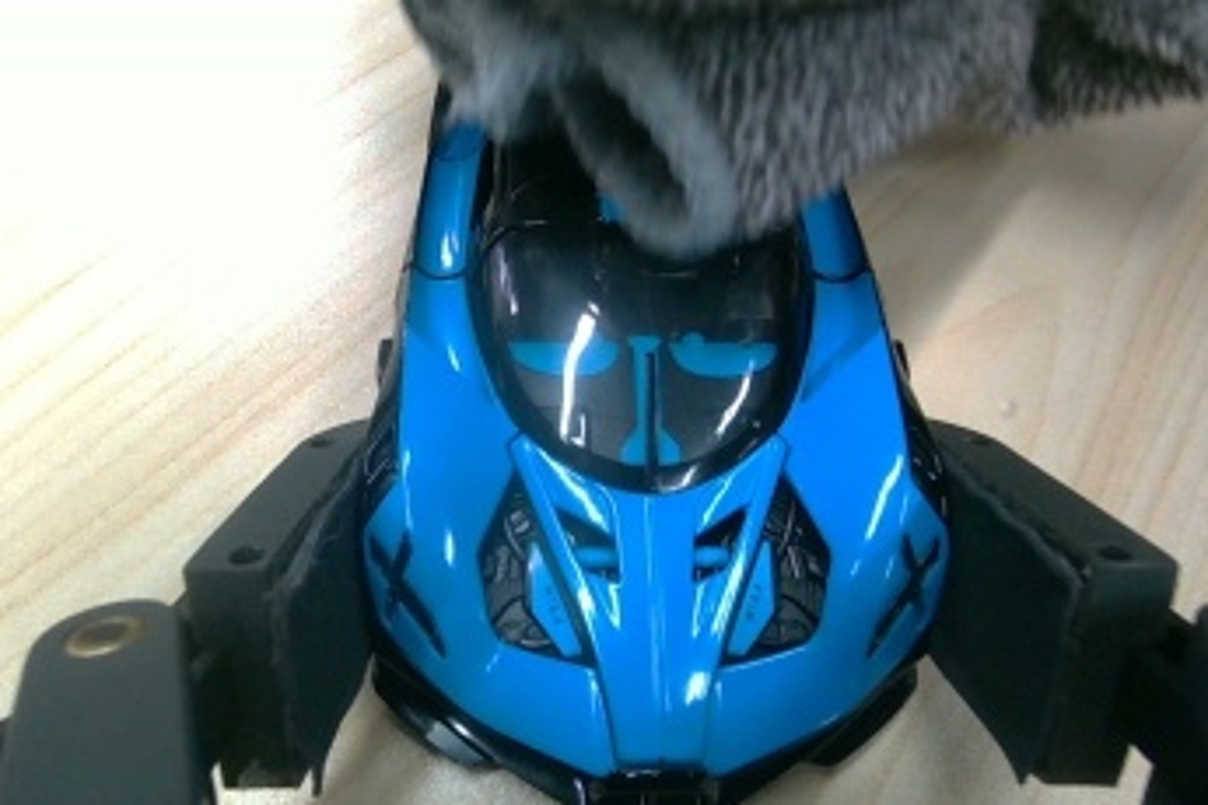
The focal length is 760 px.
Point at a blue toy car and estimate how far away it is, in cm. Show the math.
Pixel: (656, 533)
Opposite edges: (368, 435), (946, 549)
Size in pixels = √((946 − 368)² + (549 − 435)²) = 589 px
Actual size ≈ 6.2 cm
Depth = focal length × actual size / size in pixels = 760 × 6.2 / 589 = 8.0 cm
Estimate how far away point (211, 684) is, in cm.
6.2
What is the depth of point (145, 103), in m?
0.156
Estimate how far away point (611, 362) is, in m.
0.084
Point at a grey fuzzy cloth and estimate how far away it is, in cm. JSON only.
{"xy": [723, 99], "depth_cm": 9.6}
